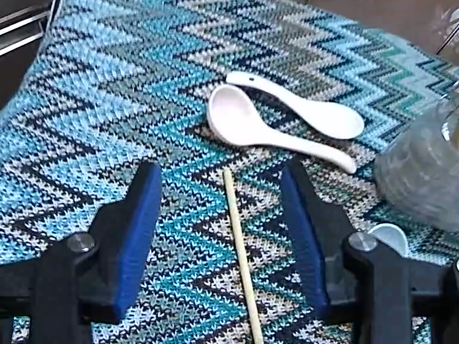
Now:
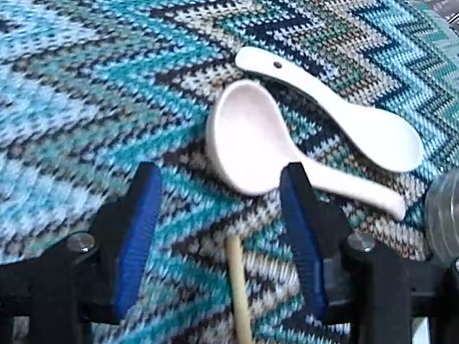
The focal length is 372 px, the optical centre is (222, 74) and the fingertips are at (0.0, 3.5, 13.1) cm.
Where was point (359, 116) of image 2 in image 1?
[313, 107]
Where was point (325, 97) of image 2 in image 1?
[287, 96]
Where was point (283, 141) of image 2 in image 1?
[255, 120]
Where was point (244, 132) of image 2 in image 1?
[229, 113]
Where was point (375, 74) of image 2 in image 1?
[329, 83]
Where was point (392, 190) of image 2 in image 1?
[344, 153]
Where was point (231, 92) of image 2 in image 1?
[218, 91]
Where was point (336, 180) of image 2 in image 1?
[297, 143]
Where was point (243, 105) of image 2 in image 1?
[227, 99]
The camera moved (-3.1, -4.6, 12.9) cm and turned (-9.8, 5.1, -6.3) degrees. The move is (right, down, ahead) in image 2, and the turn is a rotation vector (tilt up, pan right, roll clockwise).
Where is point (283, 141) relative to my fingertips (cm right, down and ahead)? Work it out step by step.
Same point in image 1: (255, 120)
Lens distortion: small
Corrected for the turn = (255, 120) rotated by (9.8, -5.1, 6.3) degrees = (220, 58)
Shift in y = 58 - 141 = -83 px
Pixels from centre = 58 - 74 = -16 px
Depth = (focal length × move down - pixels from centre × move ahead) / shift = (372 × (-4.6) - (-16) × 12.9) / (-83) = (-1711.2 - (-206.4)) / (-83) = -1504.8 / (-83) = 18.1 cm
Right of the camera = (x - centre x) × depth / focal length = (283 - 222) × 18.1 / 372 = 3.0 cm
Down from the camera = (y - centre y) × depth / focal length = (141 - 74) × 18.1 / 372 = 3.3 cm
Offset = (right, down, depth) - fingertips = (3.0, 3.3, 18.1) - (0.0, 3.5, 13.1) = (3.0, -0.2, 5.0) cm
Is that point where the fingertips would close? no
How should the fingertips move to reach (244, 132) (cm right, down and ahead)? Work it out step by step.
Same point in image 1: (229, 113)
Lens distortion: small
Corrected for the turn = (229, 113) rotated by (9.8, -5.1, 6.3) degrees = (195, 48)
Shift in y = 48 - 132 = -84 px
Pixels from centre = 48 - 74 = -26 px
Depth = (focal length × move down - pixels from centre × move ahead) / shift = (372 × (-4.6) - (-26) × 12.9) / (-84) = (-1711.2 - (-335.4)) / (-84) = -1375.8 / (-84) = 16.4 cm
Right of the camera = (x - centre x) × depth / focal length = (244 - 222) × 16.4 / 372 = 1.0 cm
Down from the camera = (y - centre y) × depth / focal length = (132 - 74) × 16.4 / 372 = 2.6 cm
Offset = (right, down, depth) - fingertips = (1.0, 2.6, 16.4) - (0.0, 3.5, 13.1) = (1.0, -0.9, 3.3) cm
Is that point where the fingertips would close? no
